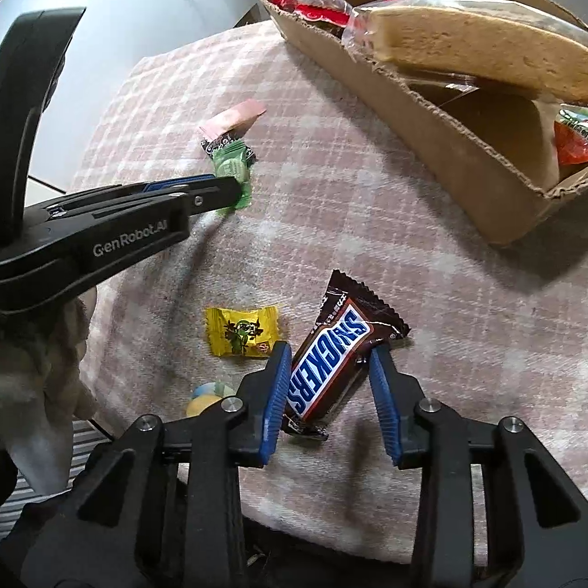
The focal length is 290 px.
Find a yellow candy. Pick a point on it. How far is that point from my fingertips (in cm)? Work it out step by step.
Where the fingertips would meet: at (328, 357), depth ≈ 12.9 cm
Yellow candy: at (236, 333), depth ≈ 14.0 cm
Forward = object depth - fingertip depth = 14.0 - 12.9 = 1.1 cm
Right of the fingertips ≈ -4.7 cm
Down from the fingertips ≈ -0.8 cm
Total distance = √(forward² + right² + down²) = √(1.1² + (-4.7)² + (-0.8)²) = 4.9 cm
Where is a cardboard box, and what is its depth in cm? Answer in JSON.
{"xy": [519, 191], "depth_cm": 7.3}
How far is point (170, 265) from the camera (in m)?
0.171
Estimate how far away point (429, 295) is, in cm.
13.0
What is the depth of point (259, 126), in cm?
17.6
